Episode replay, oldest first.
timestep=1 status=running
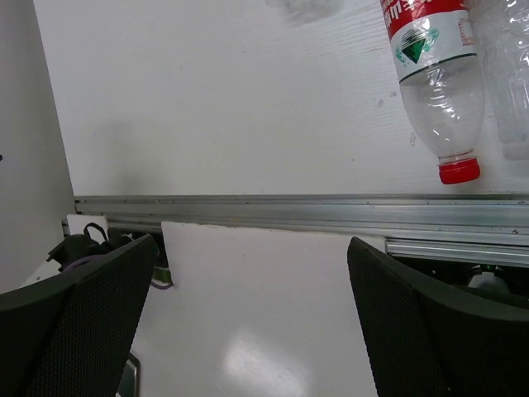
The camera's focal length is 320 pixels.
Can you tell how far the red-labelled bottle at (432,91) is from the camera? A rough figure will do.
Roughly 29 cm.
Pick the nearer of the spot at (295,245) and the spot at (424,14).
The spot at (424,14).
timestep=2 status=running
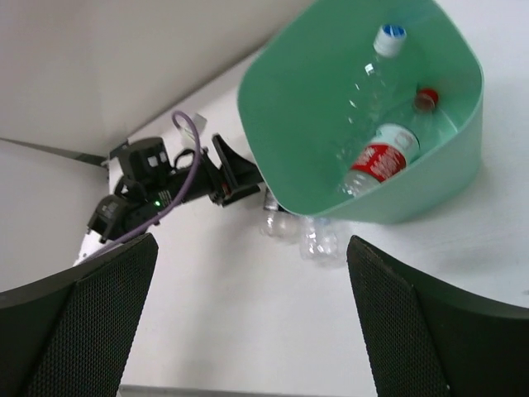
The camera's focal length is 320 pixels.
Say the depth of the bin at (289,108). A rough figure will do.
Roughly 42 cm.
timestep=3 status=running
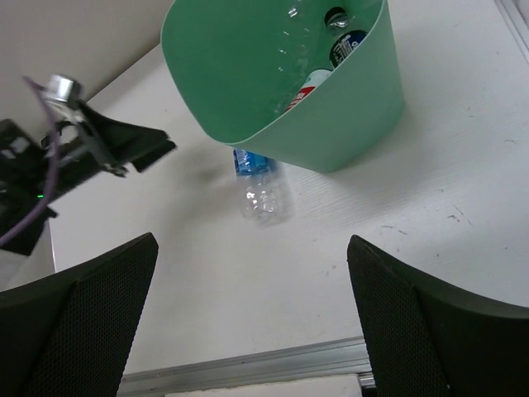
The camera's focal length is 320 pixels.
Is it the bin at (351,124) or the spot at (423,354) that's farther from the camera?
The bin at (351,124).
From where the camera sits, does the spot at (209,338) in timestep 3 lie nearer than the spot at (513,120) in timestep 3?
No.
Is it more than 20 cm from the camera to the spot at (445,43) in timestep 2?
Yes.
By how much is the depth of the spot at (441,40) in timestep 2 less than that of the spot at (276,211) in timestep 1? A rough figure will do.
15 cm.
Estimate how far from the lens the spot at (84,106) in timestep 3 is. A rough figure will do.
Roughly 42 cm.
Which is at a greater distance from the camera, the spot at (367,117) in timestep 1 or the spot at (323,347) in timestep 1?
The spot at (323,347) in timestep 1.
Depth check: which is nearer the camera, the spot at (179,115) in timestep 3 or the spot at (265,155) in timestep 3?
The spot at (265,155) in timestep 3.
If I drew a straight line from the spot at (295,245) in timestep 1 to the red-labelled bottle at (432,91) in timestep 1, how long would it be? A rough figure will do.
Roughly 25 cm.
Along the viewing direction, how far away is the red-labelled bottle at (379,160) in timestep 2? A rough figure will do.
Roughly 40 cm.
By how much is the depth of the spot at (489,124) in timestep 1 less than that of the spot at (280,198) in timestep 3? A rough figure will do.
27 cm.
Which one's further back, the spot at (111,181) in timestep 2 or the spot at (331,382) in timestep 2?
The spot at (111,181) in timestep 2.
